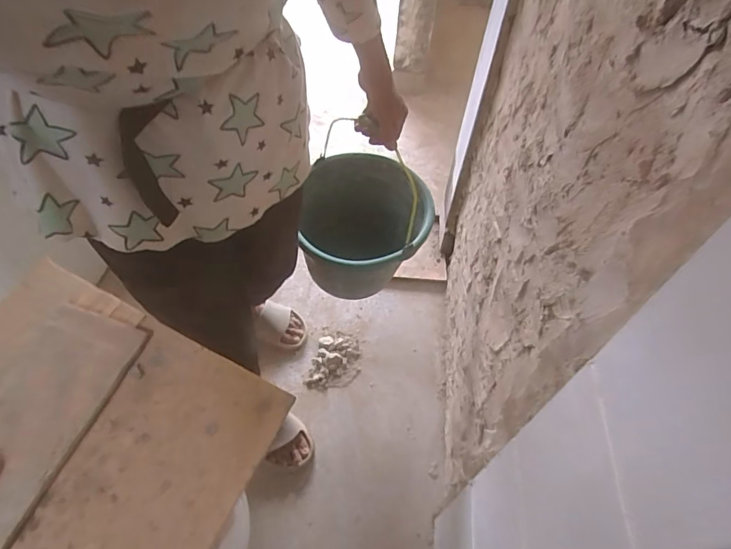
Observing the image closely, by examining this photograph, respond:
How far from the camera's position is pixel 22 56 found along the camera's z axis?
0.784 feet

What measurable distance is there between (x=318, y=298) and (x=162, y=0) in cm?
104.2

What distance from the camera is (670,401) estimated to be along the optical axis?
269 mm

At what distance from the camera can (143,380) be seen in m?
0.585

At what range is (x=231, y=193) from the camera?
471 mm

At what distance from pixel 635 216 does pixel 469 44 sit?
2432 mm

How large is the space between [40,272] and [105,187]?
368 mm

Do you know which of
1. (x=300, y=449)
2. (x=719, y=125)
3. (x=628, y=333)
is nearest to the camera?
(x=719, y=125)

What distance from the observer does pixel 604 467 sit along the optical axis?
1.039 ft

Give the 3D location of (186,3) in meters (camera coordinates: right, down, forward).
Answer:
(-0.110, -0.167, 0.257)

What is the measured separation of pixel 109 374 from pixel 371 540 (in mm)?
648

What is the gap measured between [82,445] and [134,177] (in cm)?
37.6

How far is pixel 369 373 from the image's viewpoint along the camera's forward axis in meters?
1.131

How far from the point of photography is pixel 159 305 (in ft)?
1.745

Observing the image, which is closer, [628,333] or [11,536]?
[628,333]

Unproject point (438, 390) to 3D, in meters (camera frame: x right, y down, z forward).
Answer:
(0.184, 0.295, 1.101)

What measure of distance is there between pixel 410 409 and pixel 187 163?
0.850 m

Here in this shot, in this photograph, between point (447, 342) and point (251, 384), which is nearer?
point (251, 384)

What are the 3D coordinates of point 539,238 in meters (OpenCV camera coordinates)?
(0.220, -0.046, 0.545)

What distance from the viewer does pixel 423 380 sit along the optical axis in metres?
1.126

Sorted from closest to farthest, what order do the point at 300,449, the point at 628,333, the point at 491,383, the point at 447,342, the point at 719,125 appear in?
the point at 719,125
the point at 628,333
the point at 491,383
the point at 300,449
the point at 447,342

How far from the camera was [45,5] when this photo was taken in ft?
0.675

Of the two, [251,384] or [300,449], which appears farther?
[300,449]
